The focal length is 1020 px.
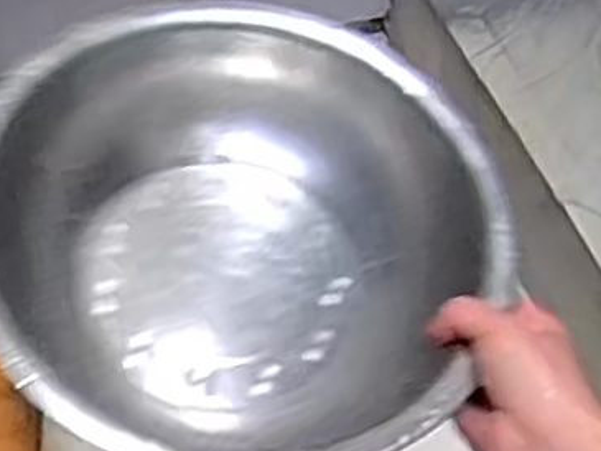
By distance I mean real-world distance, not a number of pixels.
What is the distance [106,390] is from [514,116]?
1170mm

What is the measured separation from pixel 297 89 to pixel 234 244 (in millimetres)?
95

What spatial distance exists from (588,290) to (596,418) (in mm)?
1098

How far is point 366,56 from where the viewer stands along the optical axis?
0.585 meters

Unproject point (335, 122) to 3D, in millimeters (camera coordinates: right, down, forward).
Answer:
(19, -58, 576)

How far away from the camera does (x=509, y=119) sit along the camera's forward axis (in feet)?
5.289

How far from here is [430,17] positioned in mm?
1787

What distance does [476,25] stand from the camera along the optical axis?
1.647 meters

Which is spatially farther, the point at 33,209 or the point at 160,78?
the point at 160,78

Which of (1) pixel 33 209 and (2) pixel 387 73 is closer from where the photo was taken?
(1) pixel 33 209

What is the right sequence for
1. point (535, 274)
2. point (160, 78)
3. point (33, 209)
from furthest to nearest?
1. point (535, 274)
2. point (160, 78)
3. point (33, 209)

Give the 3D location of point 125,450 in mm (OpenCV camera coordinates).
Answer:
(-76, 98, 441)

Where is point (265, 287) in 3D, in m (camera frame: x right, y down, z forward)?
(-0.020, 0.034, 0.570)

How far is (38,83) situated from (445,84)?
1.355 metres

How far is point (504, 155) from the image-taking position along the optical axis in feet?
5.498

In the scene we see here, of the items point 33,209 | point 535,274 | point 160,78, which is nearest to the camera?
point 33,209

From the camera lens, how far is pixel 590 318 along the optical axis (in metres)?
1.498

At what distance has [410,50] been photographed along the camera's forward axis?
73.84 inches

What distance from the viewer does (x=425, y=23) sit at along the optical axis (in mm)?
1808

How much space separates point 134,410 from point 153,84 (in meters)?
0.183

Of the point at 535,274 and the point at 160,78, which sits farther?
the point at 535,274

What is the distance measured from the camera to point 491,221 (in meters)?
0.534

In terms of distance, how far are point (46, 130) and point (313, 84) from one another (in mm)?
153
